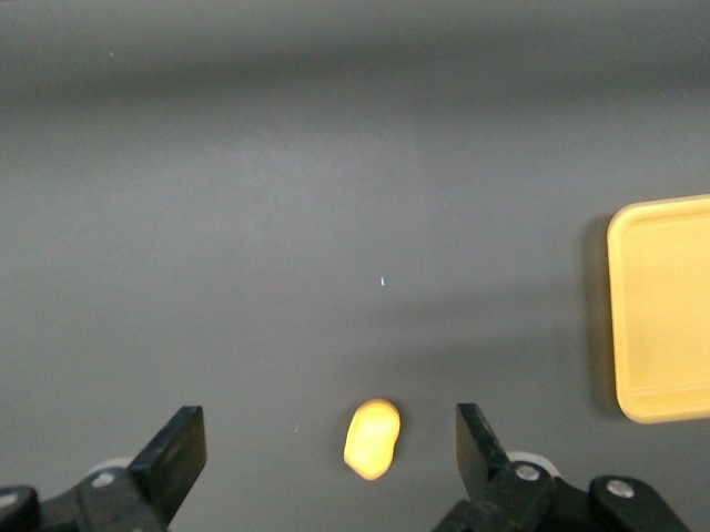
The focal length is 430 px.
Is the tray located at (655, 405) less than 30 cm from the camera? (yes/no)
No
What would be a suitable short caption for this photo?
Robot gripper above a small object and tray
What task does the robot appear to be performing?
Apparently picking up a small object
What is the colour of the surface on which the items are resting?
Grey
Depth to point (112, 305), please.
53.6 cm
Estimate depth: the point located at (372, 440).
50.7 cm
